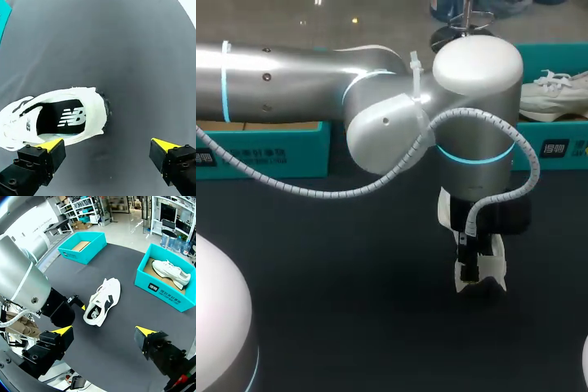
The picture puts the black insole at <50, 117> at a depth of 20.2 centimetres.
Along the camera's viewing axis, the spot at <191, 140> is 22.1 centimetres out.
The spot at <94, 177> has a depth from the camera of 22.8 centimetres.
